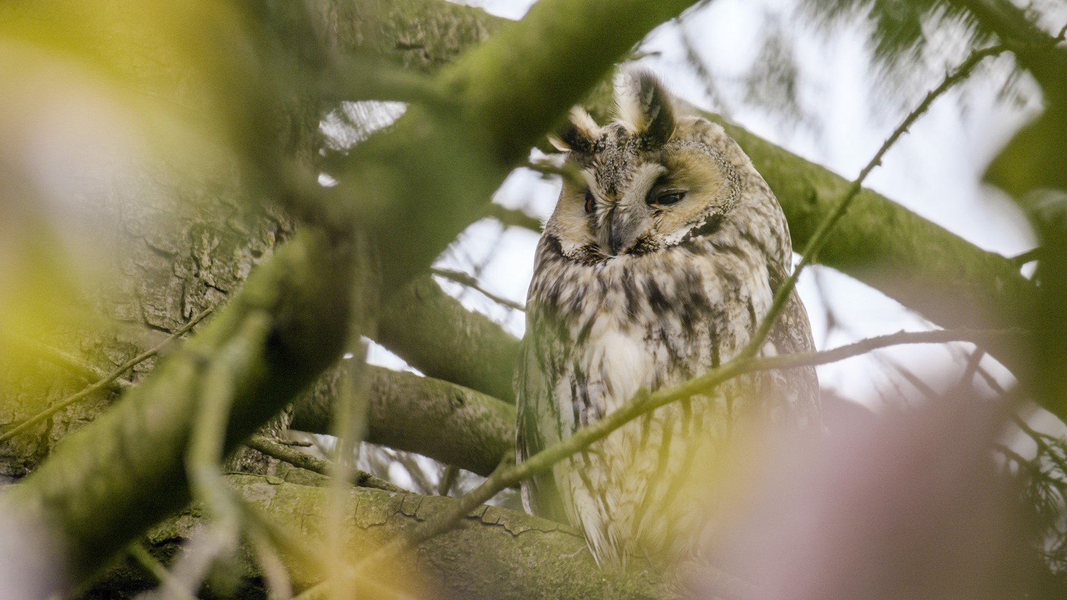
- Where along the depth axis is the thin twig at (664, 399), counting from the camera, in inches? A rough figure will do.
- The estimated depth of the thin twig at (664, 399) from the camera is 28 in.
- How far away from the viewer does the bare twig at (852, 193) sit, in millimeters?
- The camera sees the bare twig at (852, 193) at a depth of 724 mm.
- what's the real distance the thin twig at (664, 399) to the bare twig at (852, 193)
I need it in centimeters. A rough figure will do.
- The real-world distance between the thin twig at (664, 399) and the bare twig at (852, 193) is approximately 18 cm.
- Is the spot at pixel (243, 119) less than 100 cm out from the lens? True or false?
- True
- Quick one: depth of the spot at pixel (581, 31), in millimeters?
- The estimated depth of the spot at pixel (581, 31) from the camera is 694 mm.
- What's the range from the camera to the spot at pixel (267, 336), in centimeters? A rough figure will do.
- The spot at pixel (267, 336) appears at a camera distance of 71 cm.
